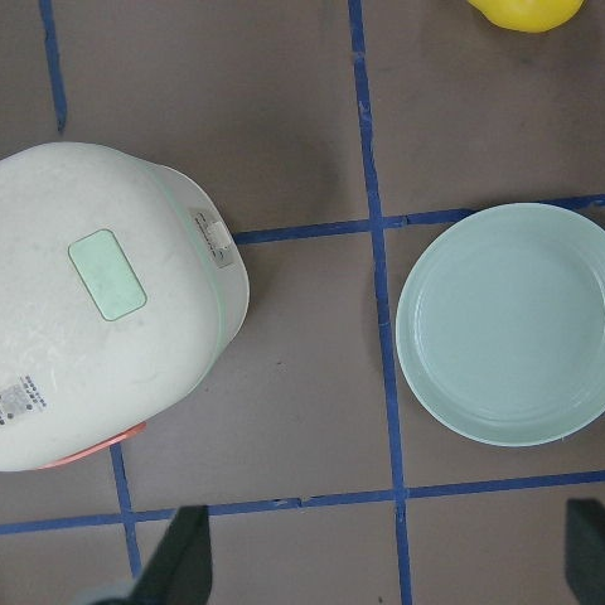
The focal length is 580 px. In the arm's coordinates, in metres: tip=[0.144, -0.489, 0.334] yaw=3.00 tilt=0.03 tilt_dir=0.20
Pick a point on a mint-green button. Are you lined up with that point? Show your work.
Mint-green button: pixel (109, 277)
Where the gripper would land: (366, 329)
Error right in the image ≈ -0.137 m
Error up in the image ≈ 0.057 m
Image right, in the arm's axes = (cos(yaw), sin(yaw)) = (cos(3.00), sin(3.00)) = (-0.990, 0.141)
Image up, in the arm's axes = (-sin(yaw), cos(yaw)) = (-0.141, -0.990)
Move = error right * image right + error up * image up = -0.137 * (-0.990, 0.141) + 0.057 * (-0.141, -0.990) = (0.128, -0.076) m
Goal = tip + move = (0.144, -0.489) + (0.128, -0.076) = (0.272, -0.565) m
Length of the move = sqrt(0.128^2 + (-0.076)^2) = 0.149 m
Lined up (within 0.02 m)? 0.149 >= 0.02, so no
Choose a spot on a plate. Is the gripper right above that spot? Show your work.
Plate: pixel (521, 314)
Where the gripper would land: (366, 329)
Error right in the image ≈ 0.128 m
Error up in the image ≈ 0.013 m
Image right, in the arm's axes = (cos(yaw), sin(yaw)) = (cos(3.00), sin(3.00)) = (-0.990, 0.141)
Image up, in the arm's axes = (-sin(yaw), cos(yaw)) = (-0.141, -0.990)
Move = error right * image right + error up * image up = 0.128 * (-0.990, 0.141) + 0.013 * (-0.141, -0.990) = (-0.129, 0.005) m
Goal = tip + move = (0.144, -0.489) + (-0.129, 0.005) = (0.015, -0.484) m
Length of the move = sqrt((-0.129)^2 + 0.005^2) = 0.129 m
Lined up (within 0.02 m)? 0.129 >= 0.02, so no
